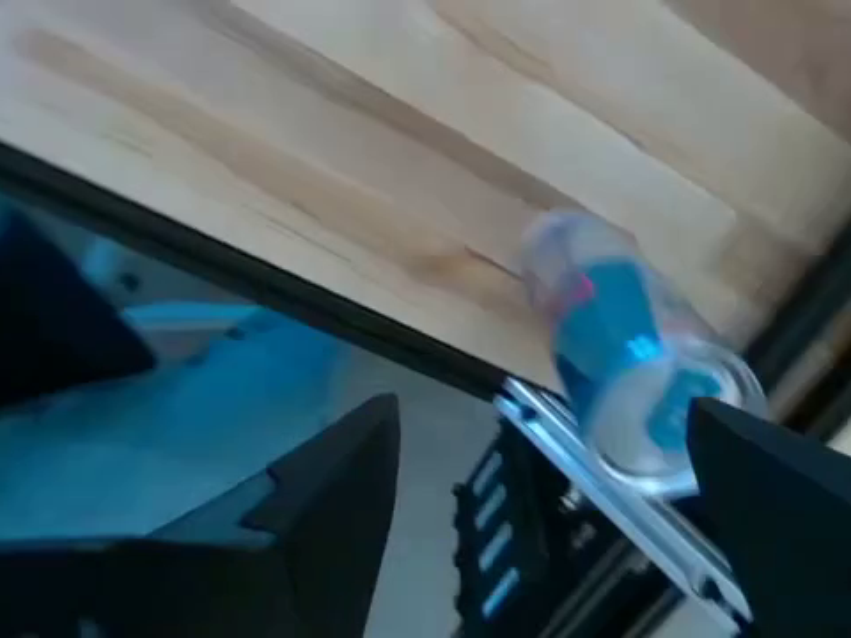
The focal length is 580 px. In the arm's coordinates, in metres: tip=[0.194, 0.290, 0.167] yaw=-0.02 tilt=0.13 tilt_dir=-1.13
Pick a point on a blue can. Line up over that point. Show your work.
Blue can: at (624, 346)
Going straight down, the gripper lands at: (504, 183)
Error right in the picture ~ 0.027 m
Error up in the picture ~ -0.014 m
Picture right, in the arm's axes = (cos(yaw), sin(yaw)) = (cos(-0.02), sin(-0.02)) = (1.000, -0.020)
Picture up, in the arm's axes = (-sin(yaw), cos(yaw)) = (0.020, 1.000)
Move = error right * picture right + error up * picture up = 0.027 * (1.000, -0.020) + (-0.014) * (0.020, 1.000) = (0.027, -0.015) m
New position = tip + move = (0.194, 0.290) + (0.027, -0.015) = (0.221, 0.275) m
Length of the move = sqrt(0.027**2 + (-0.015)**2) = 0.031 m
Lined up before moving (within 0.02 m)? 0.031 >= 0.02, so no
